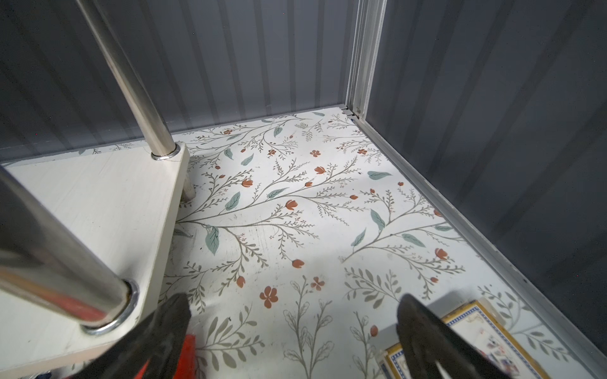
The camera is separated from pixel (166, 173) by 21.5 centimetres.
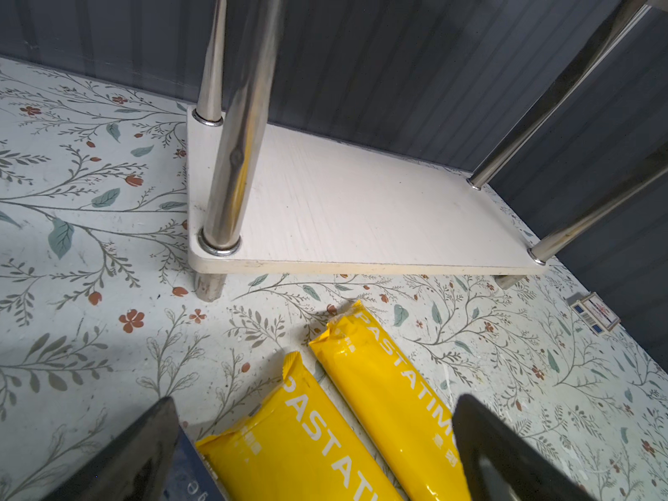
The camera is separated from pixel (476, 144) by 78.7 centimetres.
